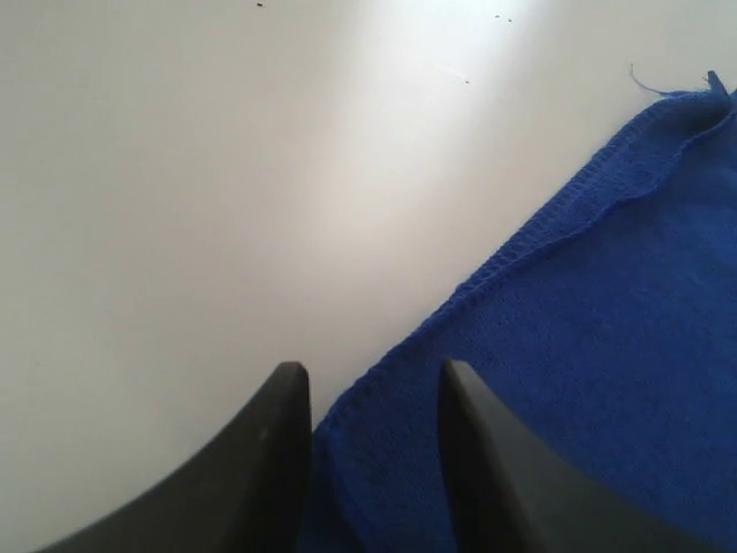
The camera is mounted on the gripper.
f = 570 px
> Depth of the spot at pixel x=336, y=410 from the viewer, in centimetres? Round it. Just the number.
15
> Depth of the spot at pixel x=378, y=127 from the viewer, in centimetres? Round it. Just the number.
23
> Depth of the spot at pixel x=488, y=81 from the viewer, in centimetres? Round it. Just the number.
26
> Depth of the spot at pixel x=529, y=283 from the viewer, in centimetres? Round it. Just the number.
19
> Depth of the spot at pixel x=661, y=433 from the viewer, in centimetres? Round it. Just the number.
17
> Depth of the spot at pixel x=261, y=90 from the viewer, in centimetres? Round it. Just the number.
22
